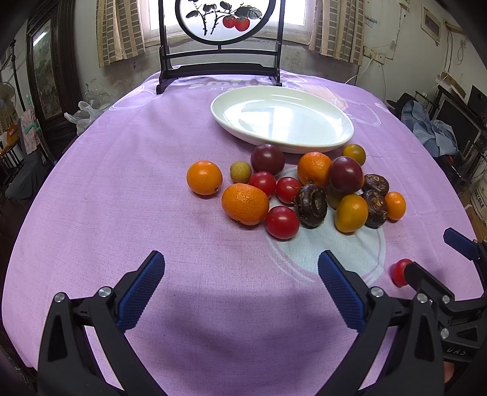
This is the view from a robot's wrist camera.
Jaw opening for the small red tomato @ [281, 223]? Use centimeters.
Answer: Approximately 3.2 centimeters.
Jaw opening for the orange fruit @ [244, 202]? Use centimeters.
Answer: Approximately 4.3 centimeters.
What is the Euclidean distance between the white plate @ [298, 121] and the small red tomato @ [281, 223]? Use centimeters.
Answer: 23.6 centimeters or so.
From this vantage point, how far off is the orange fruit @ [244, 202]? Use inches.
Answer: 6.3 inches.
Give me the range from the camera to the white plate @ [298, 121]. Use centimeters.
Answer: Close to 31.4 centimeters.
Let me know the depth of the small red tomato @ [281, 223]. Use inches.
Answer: 6.4 inches, roughly.
